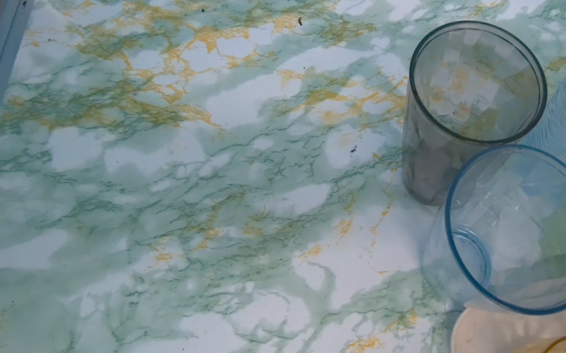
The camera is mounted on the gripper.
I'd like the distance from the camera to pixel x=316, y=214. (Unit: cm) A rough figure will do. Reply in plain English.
32 cm from the camera.
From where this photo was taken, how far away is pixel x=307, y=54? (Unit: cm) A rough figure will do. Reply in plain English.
Approximately 38 cm.
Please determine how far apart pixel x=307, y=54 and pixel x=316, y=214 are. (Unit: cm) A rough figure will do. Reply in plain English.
My estimate is 17 cm.
